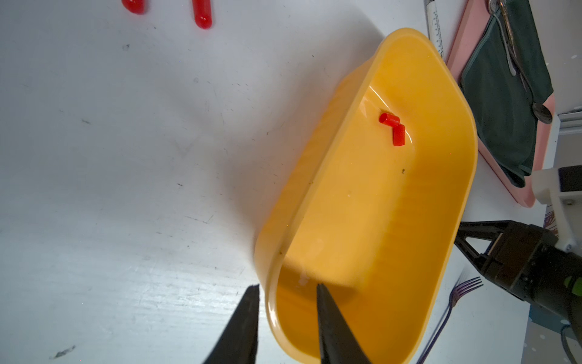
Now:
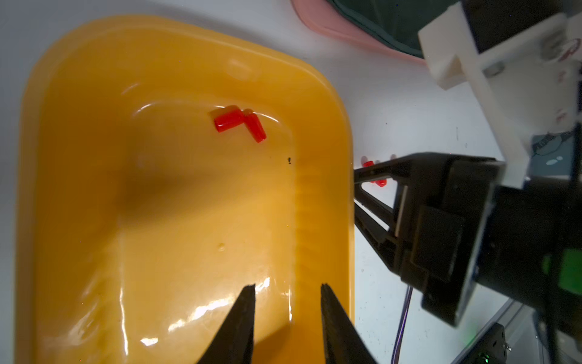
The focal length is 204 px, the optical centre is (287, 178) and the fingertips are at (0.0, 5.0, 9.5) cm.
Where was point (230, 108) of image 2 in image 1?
[393, 114]
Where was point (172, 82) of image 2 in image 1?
[385, 78]
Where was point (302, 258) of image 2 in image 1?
[387, 242]
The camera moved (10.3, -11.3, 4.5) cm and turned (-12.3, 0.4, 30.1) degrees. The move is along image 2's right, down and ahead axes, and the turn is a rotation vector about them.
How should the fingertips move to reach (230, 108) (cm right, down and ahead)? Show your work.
Match in image 1: (393, 114)
Lens distortion: small
With the camera's turn undone = (393, 114) rotated by (12.3, -0.4, -30.1) degrees = (340, 11)
Parallax in x = 340 − 230 = 110 px
Pixels from centre = 340 − 287 = 53 px
Depth = (focal length × move right − pixels from centre × move ahead) / parallax = (204 × 10.3 − 53 × 4.5) / 110 = (2101.2 − 238.5) / 110 = 1862.7 / 110 = 16.9 cm
Right of the camera ≈ -4.7 cm
Down from the camera ≈ -5.4 cm
Offset = (right, down, depth) − fingertips = (-4.7, -5.4, 16.9) − (0.0, 5.0, 9.5) = (-4.7, -10.4, 7.4) cm
Would closing now pinch that exact spot? no
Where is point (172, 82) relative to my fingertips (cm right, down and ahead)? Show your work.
Match in image 1: (385, 78)
Lens distortion: small
With the camera's turn undone = (385, 78) rotated by (12.3, -0.4, -30.1) degrees = (313, -26)
Parallax in x = 313 − 172 = 141 px
Pixels from centre = 313 − 287 = 26 px
Depth = (focal length × move right − pixels from centre × move ahead) / parallax = (204 × 10.3 − 26 × 4.5) / 141 = (2101.2 − 117) / 141 = 1984.2 / 141 = 14.1 cm
Right of the camera ≈ -8.0 cm
Down from the camera ≈ -6.1 cm
Offset = (right, down, depth) − fingertips = (-8.0, -6.1, 14.1) − (0.0, 5.0, 9.5) = (-8.0, -11.1, 4.6) cm
Would closing now pinch that exact spot? no
